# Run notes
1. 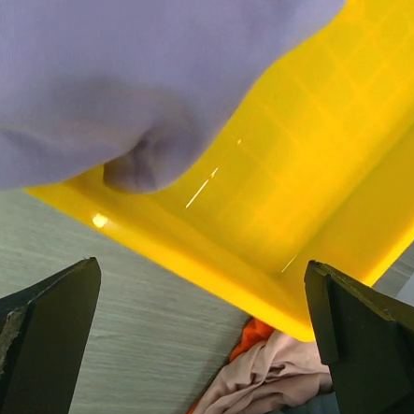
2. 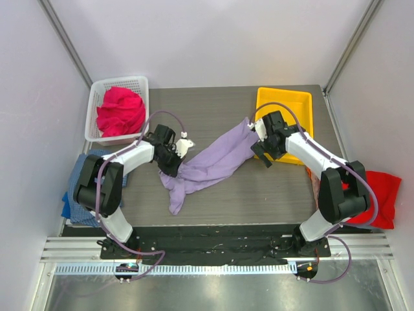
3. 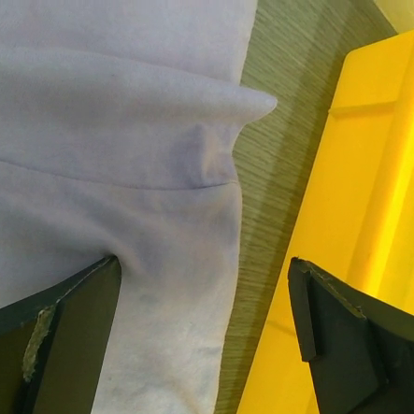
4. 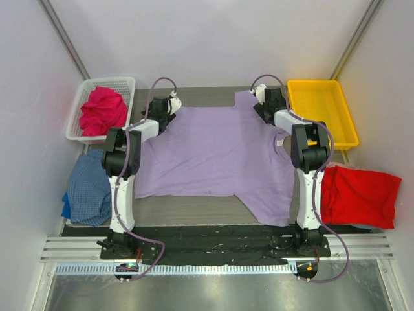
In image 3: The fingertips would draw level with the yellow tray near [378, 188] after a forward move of 0.040 m.
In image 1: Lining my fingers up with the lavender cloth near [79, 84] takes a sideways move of 0.038 m left.
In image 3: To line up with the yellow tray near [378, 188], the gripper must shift right.
